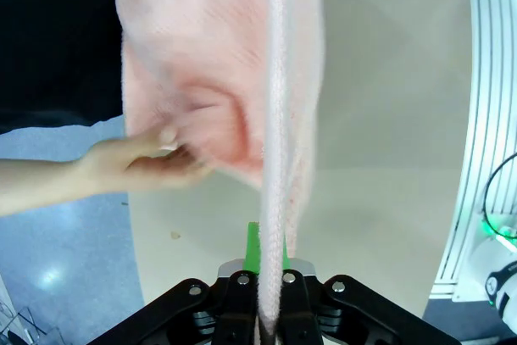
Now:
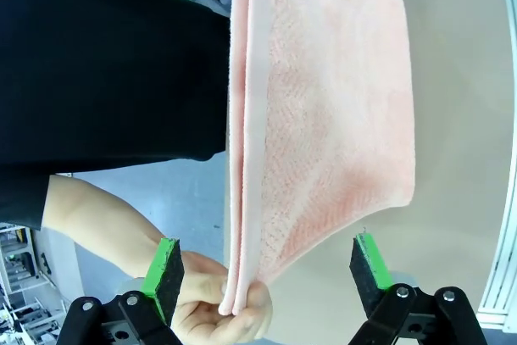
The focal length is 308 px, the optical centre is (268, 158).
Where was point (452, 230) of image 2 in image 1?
[402, 204]
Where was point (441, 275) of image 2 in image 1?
[391, 255]
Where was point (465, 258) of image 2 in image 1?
[418, 234]
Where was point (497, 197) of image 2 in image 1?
[453, 166]
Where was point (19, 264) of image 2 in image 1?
out of view
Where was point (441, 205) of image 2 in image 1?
[389, 177]
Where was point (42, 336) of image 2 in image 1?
out of view
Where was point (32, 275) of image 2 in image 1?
out of view
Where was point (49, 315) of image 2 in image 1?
out of view
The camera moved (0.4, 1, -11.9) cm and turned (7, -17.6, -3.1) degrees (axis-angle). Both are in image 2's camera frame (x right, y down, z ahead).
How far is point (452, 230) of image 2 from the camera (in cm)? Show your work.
In image 1: (402, 204)
Lens distortion: too large to triangulate
Depth ≈ 48.4 cm
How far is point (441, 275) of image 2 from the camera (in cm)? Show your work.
In image 1: (391, 255)
Lens distortion: too large to triangulate
Depth ≈ 49.5 cm
